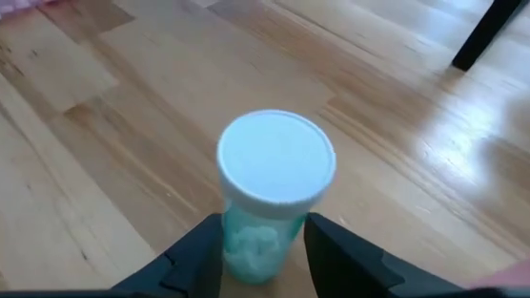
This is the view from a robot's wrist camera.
What vertical jog, in the tool frame, puts the fingertips in line with the green medicine bottle at x=273, y=205? Give it in cm. 2.4 centimetres up
